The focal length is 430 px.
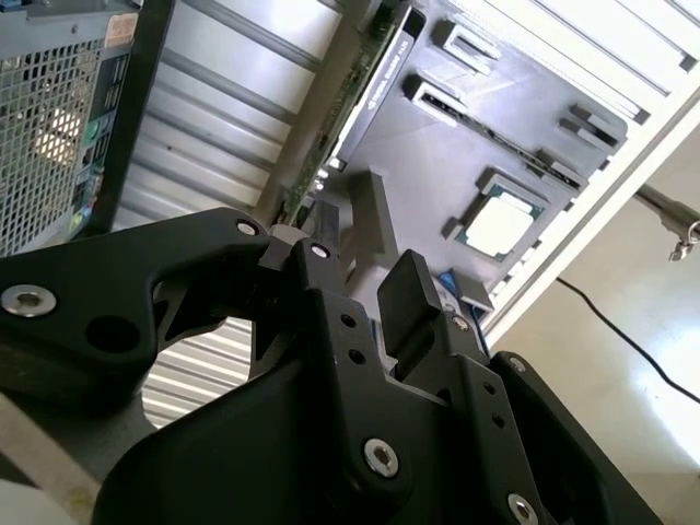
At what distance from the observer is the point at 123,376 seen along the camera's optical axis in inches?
2.41

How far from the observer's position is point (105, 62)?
0.23m

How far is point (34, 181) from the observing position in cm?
21.3

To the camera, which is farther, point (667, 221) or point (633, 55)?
point (667, 221)

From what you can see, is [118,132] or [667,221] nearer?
[118,132]

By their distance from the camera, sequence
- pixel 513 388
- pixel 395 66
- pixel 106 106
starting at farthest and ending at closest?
pixel 106 106, pixel 395 66, pixel 513 388

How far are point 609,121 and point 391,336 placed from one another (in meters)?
0.25

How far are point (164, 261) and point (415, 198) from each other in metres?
0.27

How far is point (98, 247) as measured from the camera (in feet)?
0.25

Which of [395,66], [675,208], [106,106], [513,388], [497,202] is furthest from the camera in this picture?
[675,208]

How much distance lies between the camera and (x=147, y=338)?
0.07 metres

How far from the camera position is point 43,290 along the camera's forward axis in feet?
0.21

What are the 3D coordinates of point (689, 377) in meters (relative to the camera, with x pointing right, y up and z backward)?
(1.420, -0.485, -1.784)

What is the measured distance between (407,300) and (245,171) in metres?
0.23

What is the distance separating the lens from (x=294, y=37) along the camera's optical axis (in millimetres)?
276

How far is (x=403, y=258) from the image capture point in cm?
15.2

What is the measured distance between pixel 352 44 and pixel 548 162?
0.513ft

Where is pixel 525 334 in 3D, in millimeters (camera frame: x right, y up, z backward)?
(650, -267, -1585)

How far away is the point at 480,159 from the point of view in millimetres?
318

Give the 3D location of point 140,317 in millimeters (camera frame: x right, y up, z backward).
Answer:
(-33, -9, -68)

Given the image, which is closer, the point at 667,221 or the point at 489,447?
the point at 489,447

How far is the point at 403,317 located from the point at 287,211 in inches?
6.29

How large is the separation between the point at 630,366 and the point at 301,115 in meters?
1.92
